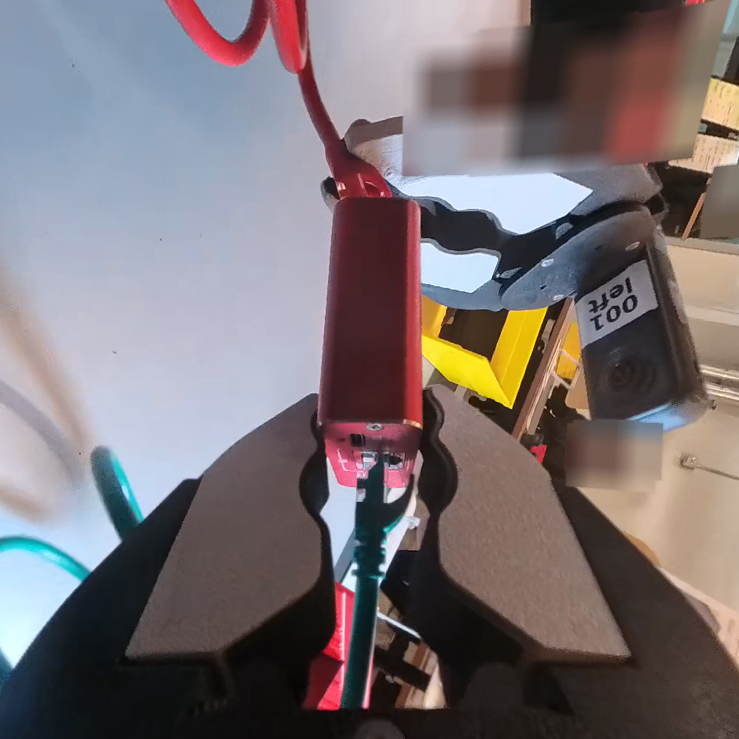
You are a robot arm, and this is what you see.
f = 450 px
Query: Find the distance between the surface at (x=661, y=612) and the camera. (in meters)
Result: ~0.063 m.
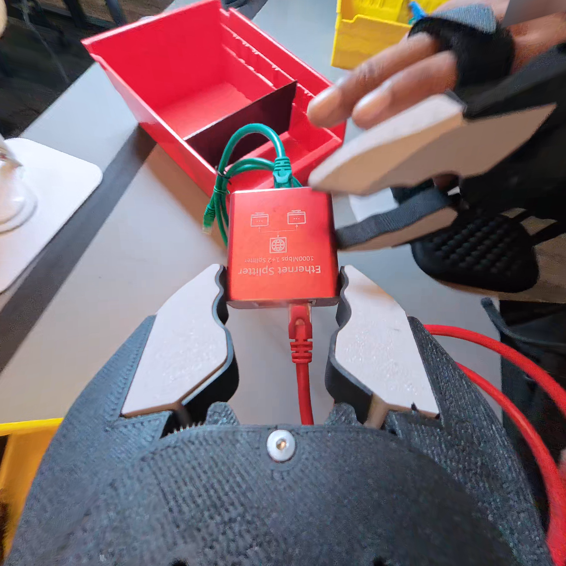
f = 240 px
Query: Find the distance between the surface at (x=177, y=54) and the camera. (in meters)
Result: ~0.374 m.
